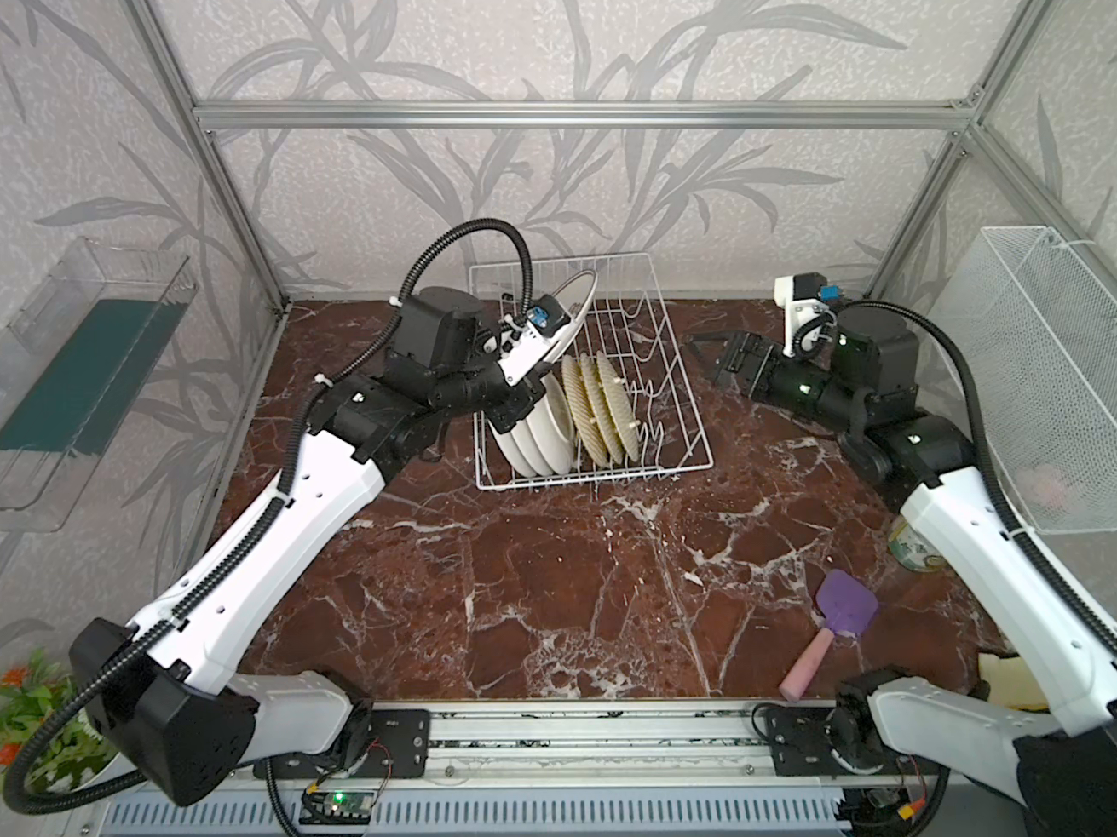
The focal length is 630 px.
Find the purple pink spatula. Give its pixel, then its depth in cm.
(843, 604), 83.8 cm
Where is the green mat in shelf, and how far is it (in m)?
(119, 348), 0.668 m
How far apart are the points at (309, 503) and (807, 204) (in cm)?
100.2
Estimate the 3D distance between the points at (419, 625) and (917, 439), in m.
0.649
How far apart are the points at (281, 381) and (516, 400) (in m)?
0.659
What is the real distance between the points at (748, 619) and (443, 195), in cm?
82.6
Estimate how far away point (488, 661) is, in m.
0.817
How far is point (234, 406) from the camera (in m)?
1.130
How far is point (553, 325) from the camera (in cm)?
59.6
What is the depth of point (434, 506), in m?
0.958
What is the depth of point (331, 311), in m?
1.226
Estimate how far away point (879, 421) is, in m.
0.567
